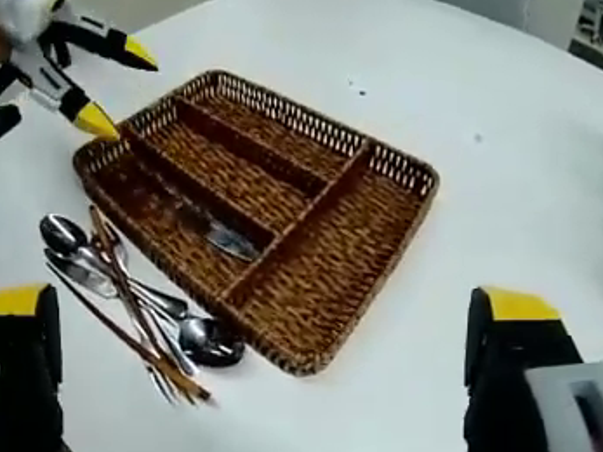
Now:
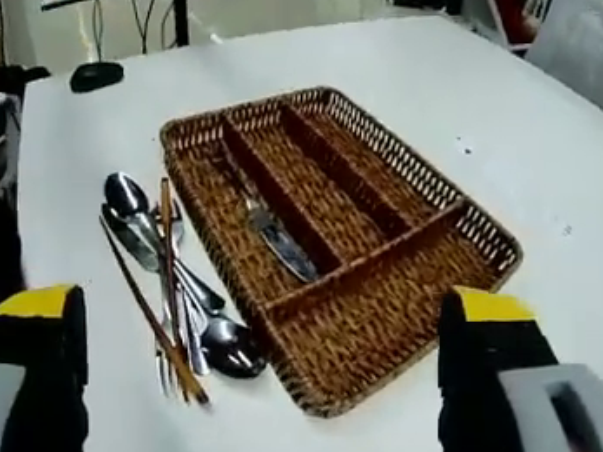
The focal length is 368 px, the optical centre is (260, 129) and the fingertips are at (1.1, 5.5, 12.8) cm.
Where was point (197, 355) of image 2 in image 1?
[182, 358]
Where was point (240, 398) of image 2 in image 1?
[234, 383]
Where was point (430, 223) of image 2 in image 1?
[344, 172]
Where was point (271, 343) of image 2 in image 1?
[240, 325]
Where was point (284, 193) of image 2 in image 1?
[201, 186]
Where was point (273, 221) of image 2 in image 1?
[201, 214]
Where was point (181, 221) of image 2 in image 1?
[121, 242]
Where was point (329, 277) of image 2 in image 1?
[268, 250]
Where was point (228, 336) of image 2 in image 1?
[201, 332]
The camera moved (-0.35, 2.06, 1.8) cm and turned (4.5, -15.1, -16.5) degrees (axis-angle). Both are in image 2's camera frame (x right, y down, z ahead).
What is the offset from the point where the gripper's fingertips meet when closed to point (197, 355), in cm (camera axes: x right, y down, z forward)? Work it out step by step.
Same point in image 1: (182, 358)
Lens distortion: too large to triangulate
Estimated depth ≈ 25.2 cm
Right of the camera ≈ -5.1 cm
Down from the camera ≈ 18.1 cm
From the fingertips = (right, down, depth) − fingertips = (-5.1, 18.1, 25.2) − (1.1, 5.5, 12.8) = (-6.2, 12.6, 12.4) cm
Between the fingers? no
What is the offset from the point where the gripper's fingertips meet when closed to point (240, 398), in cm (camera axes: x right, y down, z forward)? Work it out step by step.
Same point in image 1: (234, 383)
Lens distortion: too large to triangulate
Estimated depth ≈ 22.5 cm
Right of the camera ≈ -1.5 cm
Down from the camera ≈ 20.6 cm
From the fingertips = (right, down, depth) − fingertips = (-1.5, 20.6, 22.5) − (1.1, 5.5, 12.8) = (-2.6, 15.1, 9.7) cm
Between the fingers? no
